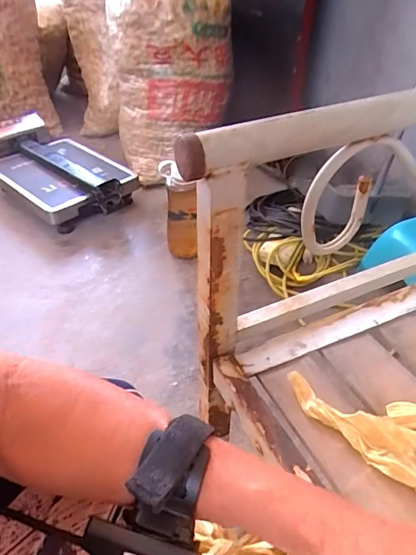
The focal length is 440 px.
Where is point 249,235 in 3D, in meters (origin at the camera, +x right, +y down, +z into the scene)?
(0.109, -0.112, 1.170)

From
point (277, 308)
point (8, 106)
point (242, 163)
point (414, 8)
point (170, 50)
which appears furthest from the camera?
point (8, 106)

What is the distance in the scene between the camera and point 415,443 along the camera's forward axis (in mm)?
370

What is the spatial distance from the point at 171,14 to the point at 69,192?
1.992 feet

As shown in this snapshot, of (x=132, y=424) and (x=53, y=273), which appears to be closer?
(x=132, y=424)

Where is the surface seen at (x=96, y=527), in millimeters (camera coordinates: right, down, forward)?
(-63, 141, 250)

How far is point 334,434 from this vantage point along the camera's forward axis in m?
0.38

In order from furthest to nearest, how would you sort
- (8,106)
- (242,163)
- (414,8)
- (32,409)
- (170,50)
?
(8,106), (170,50), (414,8), (242,163), (32,409)

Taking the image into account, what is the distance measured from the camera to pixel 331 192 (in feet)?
3.29

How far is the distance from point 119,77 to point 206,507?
1406 millimetres

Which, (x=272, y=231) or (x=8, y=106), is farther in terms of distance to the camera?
(x=8, y=106)

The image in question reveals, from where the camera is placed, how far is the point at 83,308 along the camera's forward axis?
101.1cm

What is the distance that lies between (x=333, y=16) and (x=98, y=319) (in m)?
1.10

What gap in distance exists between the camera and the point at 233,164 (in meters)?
0.32

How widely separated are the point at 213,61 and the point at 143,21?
0.884 feet

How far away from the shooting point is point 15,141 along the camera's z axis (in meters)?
1.33

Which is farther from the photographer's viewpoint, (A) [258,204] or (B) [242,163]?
(A) [258,204]

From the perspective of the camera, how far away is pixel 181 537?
0.795ft

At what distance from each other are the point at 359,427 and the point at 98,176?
105.9cm

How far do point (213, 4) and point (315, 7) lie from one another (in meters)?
0.34

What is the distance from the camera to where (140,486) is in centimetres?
22.1

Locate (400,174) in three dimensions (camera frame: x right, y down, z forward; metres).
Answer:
(0.553, -0.297, 1.285)

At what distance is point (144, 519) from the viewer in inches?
9.70
